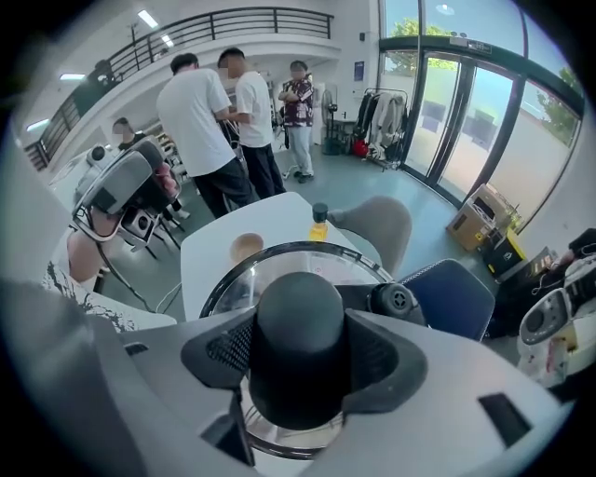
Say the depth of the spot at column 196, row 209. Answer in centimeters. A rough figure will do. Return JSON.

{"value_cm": 212}

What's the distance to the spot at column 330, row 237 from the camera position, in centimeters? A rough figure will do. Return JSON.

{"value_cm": 55}

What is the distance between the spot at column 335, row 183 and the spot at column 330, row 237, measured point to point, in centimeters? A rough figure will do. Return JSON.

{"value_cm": 211}

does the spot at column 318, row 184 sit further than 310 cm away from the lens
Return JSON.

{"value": false}

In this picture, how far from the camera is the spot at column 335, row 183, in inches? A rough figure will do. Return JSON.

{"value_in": 92}

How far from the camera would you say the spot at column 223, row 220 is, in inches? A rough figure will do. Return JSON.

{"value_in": 25}

